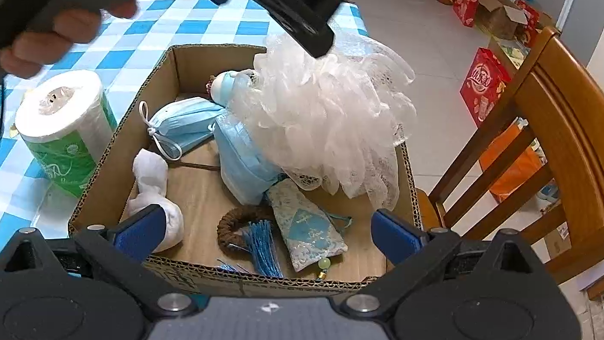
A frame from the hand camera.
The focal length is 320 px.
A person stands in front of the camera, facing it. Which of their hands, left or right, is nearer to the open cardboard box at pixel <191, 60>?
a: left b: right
b

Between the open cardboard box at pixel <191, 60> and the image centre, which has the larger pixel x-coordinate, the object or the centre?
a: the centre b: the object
a

